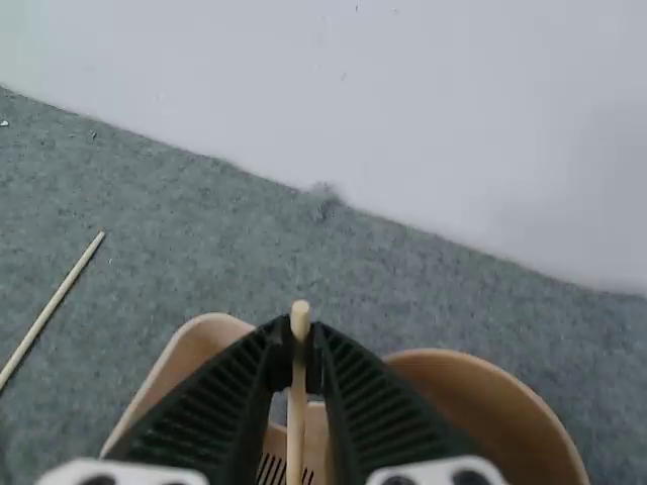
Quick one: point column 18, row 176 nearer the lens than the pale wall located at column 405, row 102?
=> no
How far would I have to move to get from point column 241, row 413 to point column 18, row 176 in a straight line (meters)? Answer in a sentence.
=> The direct distance between point column 241, row 413 and point column 18, row 176 works out to 0.445 metres.
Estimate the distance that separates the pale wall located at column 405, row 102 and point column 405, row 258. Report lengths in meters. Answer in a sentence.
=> The distance separating the pale wall located at column 405, row 102 and point column 405, row 258 is roughly 0.129 metres.
